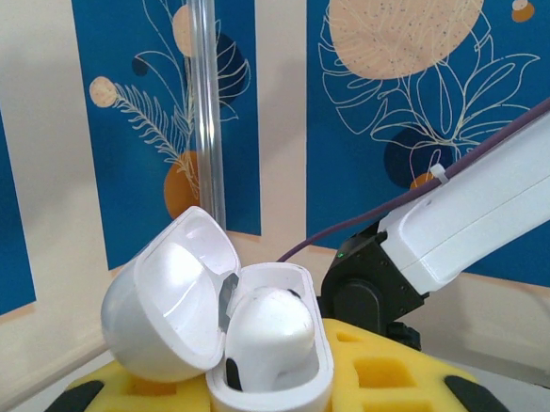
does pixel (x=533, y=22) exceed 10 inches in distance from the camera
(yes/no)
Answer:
yes
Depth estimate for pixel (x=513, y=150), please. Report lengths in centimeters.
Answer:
around 23.1 centimeters
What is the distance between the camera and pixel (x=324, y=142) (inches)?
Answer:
around 27.7 inches
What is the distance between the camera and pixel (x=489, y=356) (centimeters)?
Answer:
around 63.1 centimeters
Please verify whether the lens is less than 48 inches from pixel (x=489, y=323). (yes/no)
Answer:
yes
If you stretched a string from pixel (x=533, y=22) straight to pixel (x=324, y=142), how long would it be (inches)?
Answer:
around 13.9 inches
